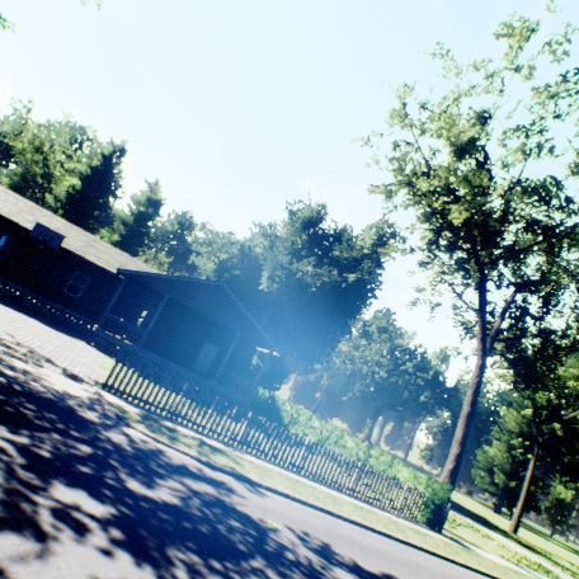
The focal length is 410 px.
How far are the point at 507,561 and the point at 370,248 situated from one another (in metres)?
30.3

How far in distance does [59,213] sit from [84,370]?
1848 inches

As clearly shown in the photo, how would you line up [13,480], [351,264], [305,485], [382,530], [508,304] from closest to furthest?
[13,480] < [382,530] < [305,485] < [508,304] < [351,264]

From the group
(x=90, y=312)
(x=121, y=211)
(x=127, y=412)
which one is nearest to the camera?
(x=127, y=412)

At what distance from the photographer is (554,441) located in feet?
208

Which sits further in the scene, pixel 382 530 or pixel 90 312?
pixel 90 312

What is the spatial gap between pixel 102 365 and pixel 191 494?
12018 millimetres

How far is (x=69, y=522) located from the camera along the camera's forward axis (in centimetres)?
458

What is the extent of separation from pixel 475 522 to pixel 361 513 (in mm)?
23597

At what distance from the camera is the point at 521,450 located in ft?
209

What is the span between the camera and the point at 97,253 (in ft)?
91.3

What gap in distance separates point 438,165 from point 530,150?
3.93 metres

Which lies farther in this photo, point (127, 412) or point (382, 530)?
point (382, 530)

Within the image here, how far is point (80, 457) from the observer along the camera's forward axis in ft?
21.4

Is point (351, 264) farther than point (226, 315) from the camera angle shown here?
Yes

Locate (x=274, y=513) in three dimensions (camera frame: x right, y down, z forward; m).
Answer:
(-0.34, 4.91, 8.80)

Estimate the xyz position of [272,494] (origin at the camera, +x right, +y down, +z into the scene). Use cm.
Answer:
(-46, 524, 1027)

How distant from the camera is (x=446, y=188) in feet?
68.4

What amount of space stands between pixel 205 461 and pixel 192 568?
5067 mm

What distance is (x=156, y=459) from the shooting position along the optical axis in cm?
839

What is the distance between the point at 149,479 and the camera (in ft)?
23.2

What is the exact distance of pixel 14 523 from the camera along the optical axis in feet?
13.4

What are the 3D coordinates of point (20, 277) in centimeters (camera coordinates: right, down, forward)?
(-1705, -75, 2515)
